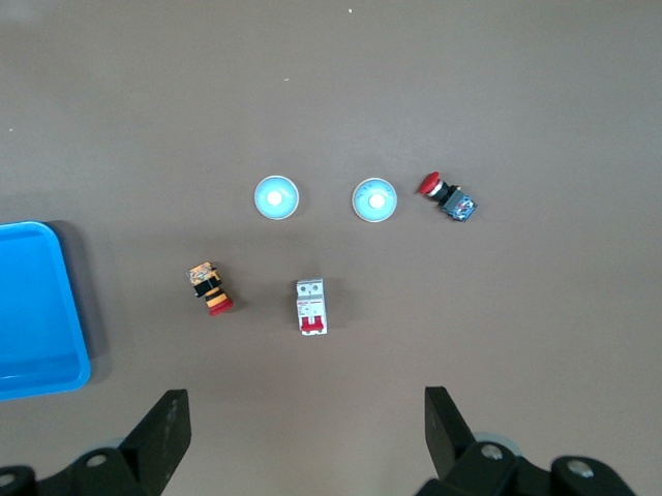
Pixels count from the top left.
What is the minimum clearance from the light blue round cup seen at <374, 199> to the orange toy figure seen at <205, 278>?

219 mm.

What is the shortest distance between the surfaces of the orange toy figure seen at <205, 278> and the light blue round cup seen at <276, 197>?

105 mm.

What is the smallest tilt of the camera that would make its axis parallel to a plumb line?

9 deg.

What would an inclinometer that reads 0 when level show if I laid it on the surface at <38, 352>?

1 deg.

